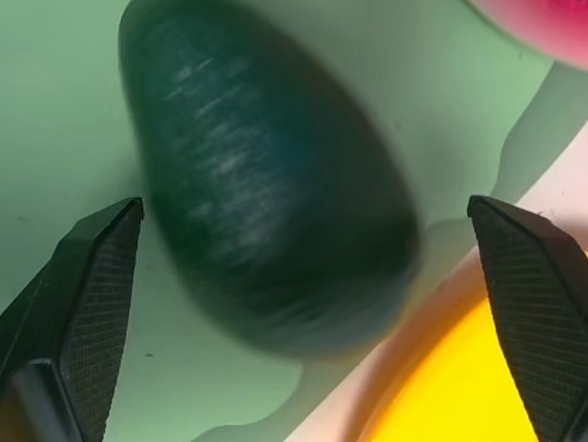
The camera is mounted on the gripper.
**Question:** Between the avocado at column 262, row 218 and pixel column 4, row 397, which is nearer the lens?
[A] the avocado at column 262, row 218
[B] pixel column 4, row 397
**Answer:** [B]

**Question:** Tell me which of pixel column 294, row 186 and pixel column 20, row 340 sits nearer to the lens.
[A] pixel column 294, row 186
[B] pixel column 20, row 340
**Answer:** [B]

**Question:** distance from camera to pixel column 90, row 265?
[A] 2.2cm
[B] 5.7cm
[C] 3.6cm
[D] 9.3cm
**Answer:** [D]

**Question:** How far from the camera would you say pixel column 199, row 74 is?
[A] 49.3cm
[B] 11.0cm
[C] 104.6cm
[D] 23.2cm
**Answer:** [B]

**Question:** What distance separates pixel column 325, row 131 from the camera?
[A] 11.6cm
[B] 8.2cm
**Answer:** [A]

